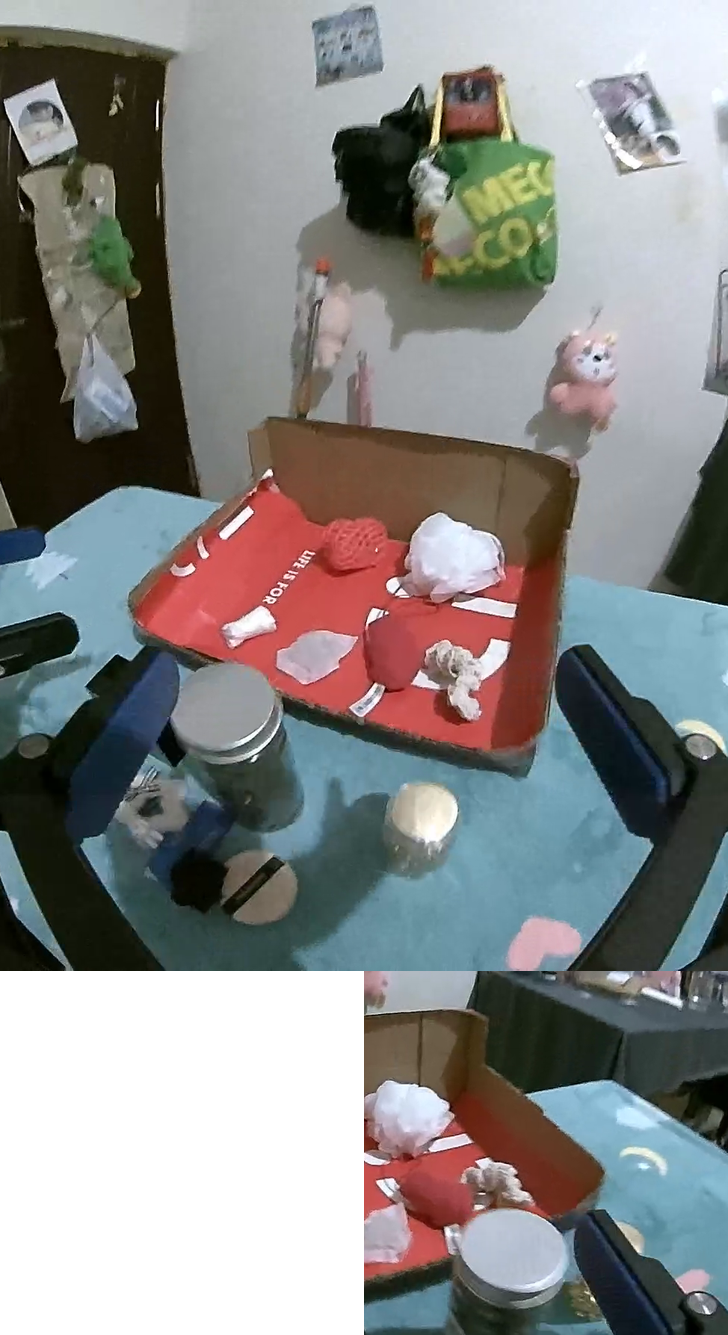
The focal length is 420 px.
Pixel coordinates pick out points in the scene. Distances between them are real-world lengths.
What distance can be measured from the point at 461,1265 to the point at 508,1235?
0.030 meters

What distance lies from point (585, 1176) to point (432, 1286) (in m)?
0.175

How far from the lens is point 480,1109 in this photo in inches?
20.99

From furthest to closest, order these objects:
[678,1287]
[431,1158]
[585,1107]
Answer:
[585,1107] > [431,1158] > [678,1287]

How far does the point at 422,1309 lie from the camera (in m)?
0.305

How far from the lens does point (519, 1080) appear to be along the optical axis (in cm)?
130.4

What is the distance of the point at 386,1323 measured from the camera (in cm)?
28.4

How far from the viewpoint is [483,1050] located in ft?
1.674

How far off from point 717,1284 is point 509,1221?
27.3 cm

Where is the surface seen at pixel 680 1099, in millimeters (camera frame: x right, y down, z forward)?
(570, -201, 1686)

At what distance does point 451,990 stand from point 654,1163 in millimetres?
1057

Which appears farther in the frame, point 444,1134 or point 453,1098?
point 453,1098

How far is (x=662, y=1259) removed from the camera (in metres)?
0.409

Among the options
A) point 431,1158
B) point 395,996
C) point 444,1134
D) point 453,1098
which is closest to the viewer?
point 431,1158

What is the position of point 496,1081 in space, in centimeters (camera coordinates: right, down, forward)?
(-5.9, -8.5, 49.9)

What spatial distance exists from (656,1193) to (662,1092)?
731mm

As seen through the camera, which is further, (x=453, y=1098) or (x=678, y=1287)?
(x=453, y=1098)

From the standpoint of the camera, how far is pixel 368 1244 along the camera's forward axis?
31.9cm

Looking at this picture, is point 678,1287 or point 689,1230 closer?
point 678,1287

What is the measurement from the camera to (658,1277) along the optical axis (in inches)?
3.60

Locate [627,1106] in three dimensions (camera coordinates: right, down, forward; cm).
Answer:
(13.5, -7.2, 68.5)

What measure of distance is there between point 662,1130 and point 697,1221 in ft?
0.660

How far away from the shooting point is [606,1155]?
0.549 meters
